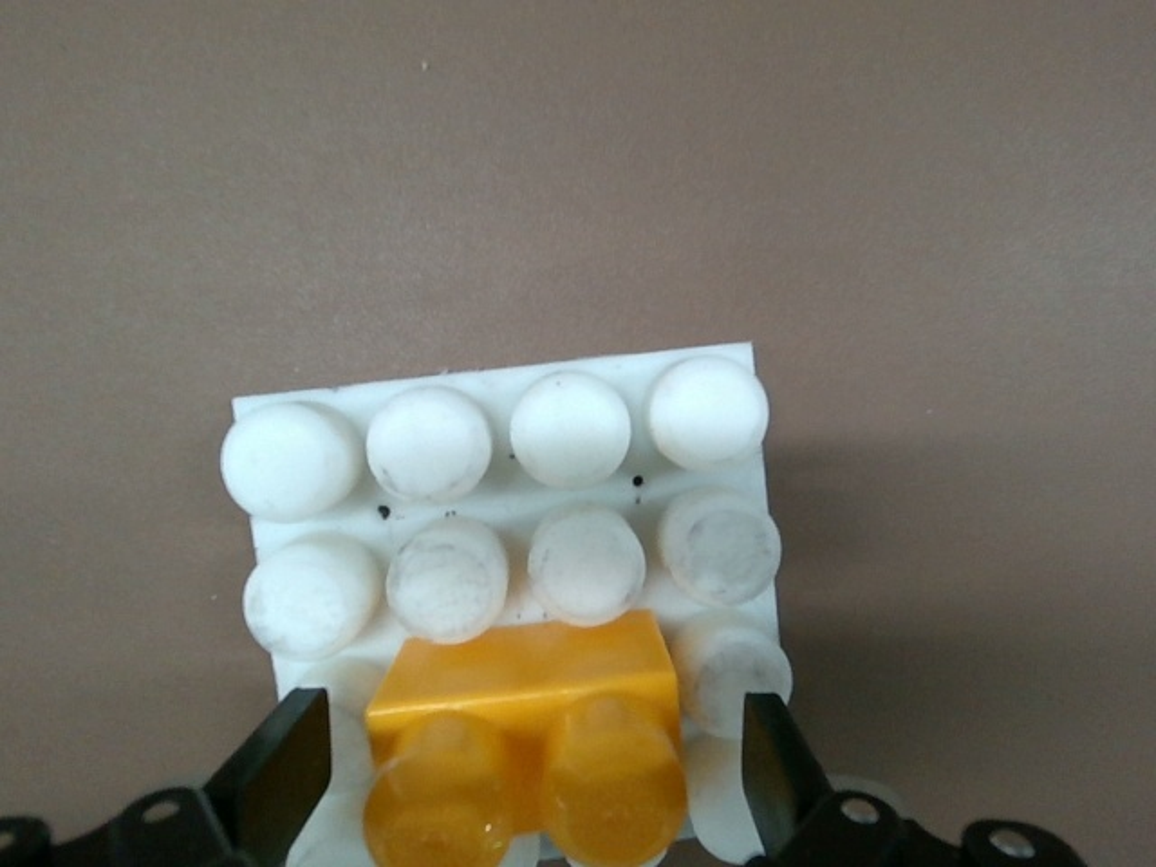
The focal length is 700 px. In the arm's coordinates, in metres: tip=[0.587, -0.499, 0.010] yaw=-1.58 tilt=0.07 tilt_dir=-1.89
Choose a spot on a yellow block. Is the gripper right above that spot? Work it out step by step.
Yellow block: pixel (524, 732)
Spot straight below the gripper: (539, 706)
Gap right in the image ~ -0.003 m
Gap up in the image ~ 0.005 m, ignoring height (the point only appears below the landing spot because of the viewpoint)
Image right, in the arm's axes = (cos(yaw), sin(yaw)) = (cos(-1.58), sin(-1.58)) = (-0.009, -1.000)
Image up, in the arm's axes = (-sin(yaw), cos(yaw)) = (1.000, -0.009)
Move = gap right * image right + gap up * image up = -0.003 * (-0.009, -1.000) + 0.005 * (1.000, -0.009) = (0.005, 0.003) m
Target = tip + move = (0.587, -0.499) + (0.005, 0.003) = (0.592, -0.496) m
Distance to move = sqrt(0.005**2 + 0.003**2) = 0.006 m
Lined up (within 0.02 m)? 0.006 < 0.02, so yes
